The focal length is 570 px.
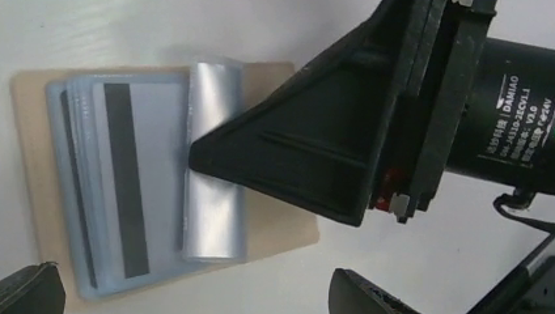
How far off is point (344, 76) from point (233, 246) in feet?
0.32

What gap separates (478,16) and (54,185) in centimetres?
17.7

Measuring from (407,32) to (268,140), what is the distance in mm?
69

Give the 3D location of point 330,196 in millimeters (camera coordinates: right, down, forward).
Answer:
(21, 17, 237)

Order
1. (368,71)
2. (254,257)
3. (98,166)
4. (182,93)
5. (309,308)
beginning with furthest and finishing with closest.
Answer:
(309,308) > (254,257) > (182,93) > (98,166) > (368,71)

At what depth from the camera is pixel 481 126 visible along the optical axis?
0.23 m

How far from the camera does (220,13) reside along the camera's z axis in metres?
0.30

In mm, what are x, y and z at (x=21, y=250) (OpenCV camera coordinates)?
(-106, 38, 222)

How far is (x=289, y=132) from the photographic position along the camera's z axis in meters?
0.24

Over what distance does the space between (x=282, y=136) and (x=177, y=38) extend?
0.08 m

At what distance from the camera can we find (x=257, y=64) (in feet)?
1.03

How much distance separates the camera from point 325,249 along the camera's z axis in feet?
1.13

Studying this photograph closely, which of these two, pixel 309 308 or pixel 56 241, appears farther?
pixel 309 308

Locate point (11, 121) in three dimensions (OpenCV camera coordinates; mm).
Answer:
(-110, -15, 225)

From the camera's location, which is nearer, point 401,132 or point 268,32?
point 401,132

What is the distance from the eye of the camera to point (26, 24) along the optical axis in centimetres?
23.3

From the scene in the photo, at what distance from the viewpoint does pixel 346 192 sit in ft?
0.77

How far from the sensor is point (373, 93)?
0.744ft

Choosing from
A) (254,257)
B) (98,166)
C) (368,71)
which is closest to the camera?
(368,71)

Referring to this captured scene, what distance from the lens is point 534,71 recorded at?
0.742 ft

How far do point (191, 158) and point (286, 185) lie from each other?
0.04 metres

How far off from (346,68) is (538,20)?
0.39 metres

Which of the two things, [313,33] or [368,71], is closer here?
[368,71]
